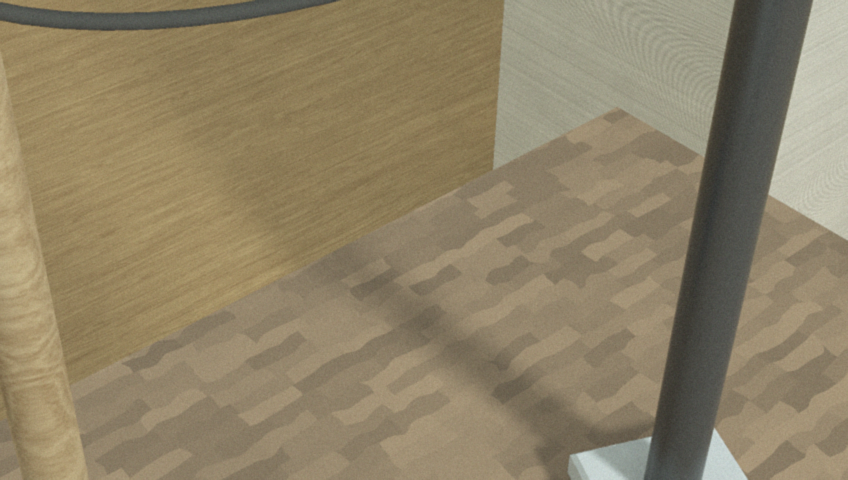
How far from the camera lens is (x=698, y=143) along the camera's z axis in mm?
1136

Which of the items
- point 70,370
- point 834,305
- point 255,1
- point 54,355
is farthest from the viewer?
point 70,370

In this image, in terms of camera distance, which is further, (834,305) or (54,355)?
(834,305)

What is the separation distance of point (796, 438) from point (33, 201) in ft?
6.040

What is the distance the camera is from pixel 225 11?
35.2 centimetres

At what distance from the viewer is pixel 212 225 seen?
7.190 ft

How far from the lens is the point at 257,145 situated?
7.784 ft

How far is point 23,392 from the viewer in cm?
40.1

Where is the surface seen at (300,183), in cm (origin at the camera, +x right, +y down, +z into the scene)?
(-21.3, -9.7, 228.7)

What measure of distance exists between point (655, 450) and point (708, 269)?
10.0 centimetres

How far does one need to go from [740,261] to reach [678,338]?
45 mm

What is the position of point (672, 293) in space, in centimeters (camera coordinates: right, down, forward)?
(12.5, 2.7, 66.6)

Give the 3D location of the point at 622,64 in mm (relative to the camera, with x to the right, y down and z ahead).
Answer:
(175, -155, 1168)

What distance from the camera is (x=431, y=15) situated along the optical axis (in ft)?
9.020

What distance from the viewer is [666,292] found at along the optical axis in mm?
667

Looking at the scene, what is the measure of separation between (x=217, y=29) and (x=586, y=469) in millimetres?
2247

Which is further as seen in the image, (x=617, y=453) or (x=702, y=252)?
(x=617, y=453)

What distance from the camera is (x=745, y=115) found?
421 millimetres

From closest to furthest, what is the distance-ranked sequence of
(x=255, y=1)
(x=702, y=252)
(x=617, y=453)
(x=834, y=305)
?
(x=255, y=1), (x=702, y=252), (x=617, y=453), (x=834, y=305)

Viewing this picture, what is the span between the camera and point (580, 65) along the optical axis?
3.973 feet

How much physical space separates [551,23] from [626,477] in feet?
2.395

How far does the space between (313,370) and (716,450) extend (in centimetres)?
18.6

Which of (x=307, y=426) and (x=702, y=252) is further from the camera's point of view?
(x=307, y=426)
